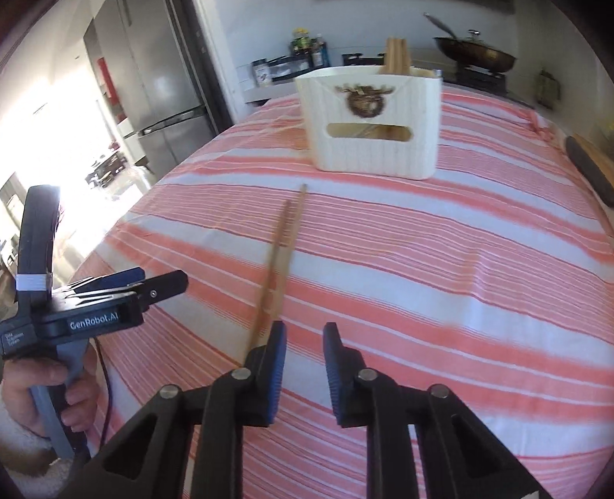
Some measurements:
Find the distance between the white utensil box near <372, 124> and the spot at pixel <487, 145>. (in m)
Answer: 0.251 metres
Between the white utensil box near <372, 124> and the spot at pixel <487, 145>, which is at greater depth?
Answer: The spot at pixel <487, 145>
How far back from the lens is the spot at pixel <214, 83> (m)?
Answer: 0.666 metres
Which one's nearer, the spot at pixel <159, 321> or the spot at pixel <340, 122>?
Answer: The spot at pixel <159, 321>
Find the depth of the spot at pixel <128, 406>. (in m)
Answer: 0.124 metres
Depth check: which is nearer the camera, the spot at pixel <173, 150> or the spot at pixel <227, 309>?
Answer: The spot at pixel <227, 309>
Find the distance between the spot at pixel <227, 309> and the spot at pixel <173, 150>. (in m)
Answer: 1.299 metres
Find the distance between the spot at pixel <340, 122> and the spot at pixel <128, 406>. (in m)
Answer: 0.344 metres
